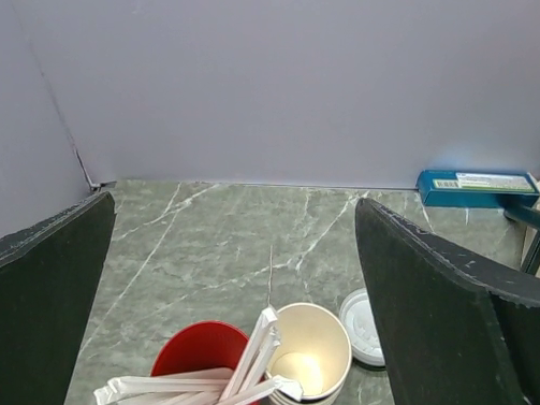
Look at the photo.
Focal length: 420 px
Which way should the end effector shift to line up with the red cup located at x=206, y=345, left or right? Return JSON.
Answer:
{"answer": "left"}
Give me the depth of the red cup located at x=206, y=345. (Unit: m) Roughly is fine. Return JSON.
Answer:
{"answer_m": 0.45}
